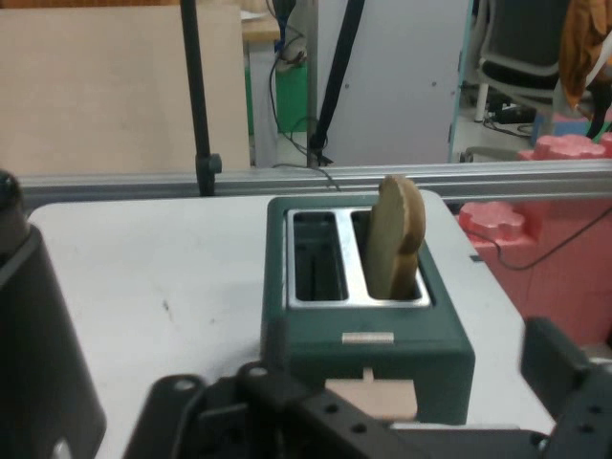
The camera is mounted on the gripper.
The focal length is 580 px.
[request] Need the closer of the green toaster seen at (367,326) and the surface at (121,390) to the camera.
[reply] green toaster seen at (367,326)
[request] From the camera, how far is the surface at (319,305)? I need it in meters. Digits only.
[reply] 0.371
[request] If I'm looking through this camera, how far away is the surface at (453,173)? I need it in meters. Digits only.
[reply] 1.097
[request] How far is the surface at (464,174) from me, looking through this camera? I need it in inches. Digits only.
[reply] 43.1
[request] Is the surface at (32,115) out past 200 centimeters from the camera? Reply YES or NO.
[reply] NO.
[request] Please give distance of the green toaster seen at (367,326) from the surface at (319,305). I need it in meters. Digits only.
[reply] 0.036
